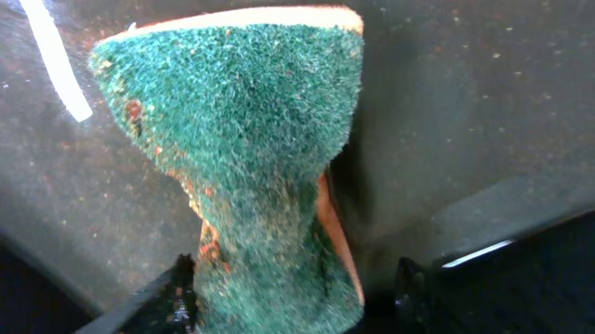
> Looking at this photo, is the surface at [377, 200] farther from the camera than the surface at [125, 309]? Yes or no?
yes
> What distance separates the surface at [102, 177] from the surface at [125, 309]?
around 5.5 centimeters
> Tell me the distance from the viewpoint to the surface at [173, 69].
around 6.5 centimeters
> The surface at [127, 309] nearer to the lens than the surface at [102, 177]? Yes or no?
yes
